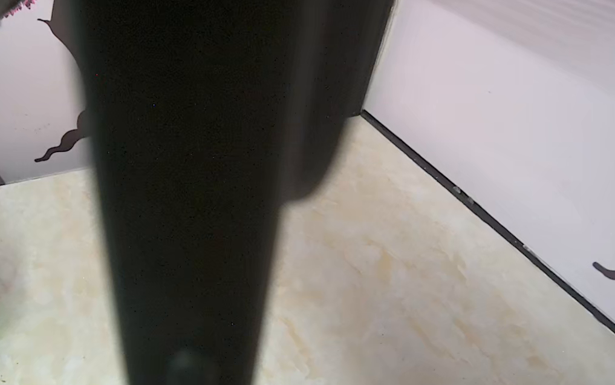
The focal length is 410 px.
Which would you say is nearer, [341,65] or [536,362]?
[341,65]

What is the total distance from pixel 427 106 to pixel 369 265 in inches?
13.43

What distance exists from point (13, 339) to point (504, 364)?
546 millimetres

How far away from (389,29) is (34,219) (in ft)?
2.34

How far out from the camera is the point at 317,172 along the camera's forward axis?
2.09 inches

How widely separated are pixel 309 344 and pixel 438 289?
195 mm

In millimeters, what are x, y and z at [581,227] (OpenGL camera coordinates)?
(336, -41, -660)

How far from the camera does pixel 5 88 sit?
53.0cm

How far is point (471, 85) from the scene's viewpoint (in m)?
0.74

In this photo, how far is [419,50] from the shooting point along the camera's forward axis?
2.628 feet

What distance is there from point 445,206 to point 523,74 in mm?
200

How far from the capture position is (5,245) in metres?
0.47

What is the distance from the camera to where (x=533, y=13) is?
0.65 meters

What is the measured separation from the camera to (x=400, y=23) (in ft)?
2.69

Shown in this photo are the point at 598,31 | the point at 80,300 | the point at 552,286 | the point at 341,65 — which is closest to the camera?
the point at 341,65

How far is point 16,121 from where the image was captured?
1.860 feet

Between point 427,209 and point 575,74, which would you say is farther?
point 427,209

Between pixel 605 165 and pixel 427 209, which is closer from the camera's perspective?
pixel 605 165

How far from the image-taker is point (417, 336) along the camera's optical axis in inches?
20.96

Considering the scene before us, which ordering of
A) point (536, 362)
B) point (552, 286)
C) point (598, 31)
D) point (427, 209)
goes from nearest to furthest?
1. point (536, 362)
2. point (598, 31)
3. point (552, 286)
4. point (427, 209)

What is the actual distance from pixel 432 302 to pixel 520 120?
0.29 metres

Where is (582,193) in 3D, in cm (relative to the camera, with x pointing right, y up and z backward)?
(33.2, 0.1, -65.0)

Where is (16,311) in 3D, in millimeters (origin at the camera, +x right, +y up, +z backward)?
(-341, -135, -411)
